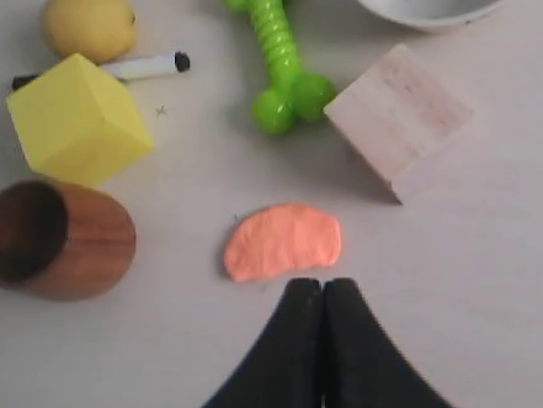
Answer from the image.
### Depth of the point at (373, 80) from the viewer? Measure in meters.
approximately 0.34 m

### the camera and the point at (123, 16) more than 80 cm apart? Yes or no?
no

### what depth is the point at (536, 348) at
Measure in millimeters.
approximately 332 mm

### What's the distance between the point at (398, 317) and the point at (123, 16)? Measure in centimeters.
approximately 29 cm

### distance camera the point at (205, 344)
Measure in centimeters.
approximately 40 cm

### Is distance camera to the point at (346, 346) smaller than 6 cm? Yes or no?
no

